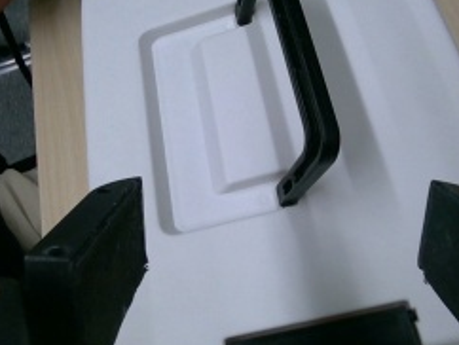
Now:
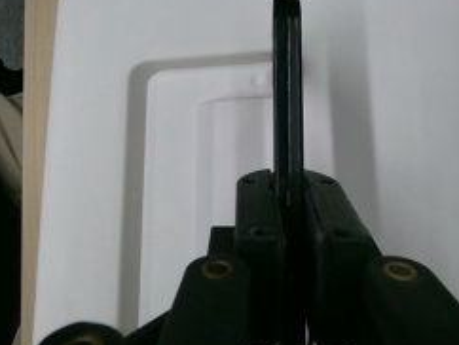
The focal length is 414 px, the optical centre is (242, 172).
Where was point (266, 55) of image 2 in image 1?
[233, 6]
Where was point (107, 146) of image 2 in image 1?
[127, 92]
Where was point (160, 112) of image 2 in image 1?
[163, 64]
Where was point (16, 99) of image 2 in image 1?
[28, 173]
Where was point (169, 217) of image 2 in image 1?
[182, 127]
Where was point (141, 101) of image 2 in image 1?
[148, 60]
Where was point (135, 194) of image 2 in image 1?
[153, 119]
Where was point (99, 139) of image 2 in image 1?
[121, 88]
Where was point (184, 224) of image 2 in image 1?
[194, 129]
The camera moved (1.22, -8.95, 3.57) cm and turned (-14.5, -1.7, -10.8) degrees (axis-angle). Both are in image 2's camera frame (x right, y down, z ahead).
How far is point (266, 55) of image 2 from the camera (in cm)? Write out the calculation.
Same point in image 1: (233, 6)
Lens distortion: small
Without the rotation = (233, 6) rotated by (14.5, 1.7, 10.8) degrees = (292, -129)
Shift in y = -129 − 55 = -184 px
Pixels from centre = -129 − 172 = -301 px
Depth = (focal length × move down − pixels from centre × move ahead) ÷ shift = (414 × (-8.95) − (-301) × 3.57) ÷ (-184) = (-3705.3 − (-1074.57)) ÷ (-184) = -2630.73 ÷ (-184) = 14.3 cm
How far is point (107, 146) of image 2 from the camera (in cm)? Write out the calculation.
Same point in image 1: (127, 92)
Lens distortion: small
Without the rotation = (127, 92) rotated by (14.5, 1.7, 10.8) degrees = (159, -45)
Shift in y = -45 − 146 = -191 px
Pixels from centre = -45 − 172 = -217 px
Depth = (focal length × move down − pixels from centre × move ahead) ÷ shift = (414 × (-8.95) − (-217) × 3.57) ÷ (-191) = (-3705.3 − (-774.69)) ÷ (-191) = -2930.61 ÷ (-191) = 15.3 cm
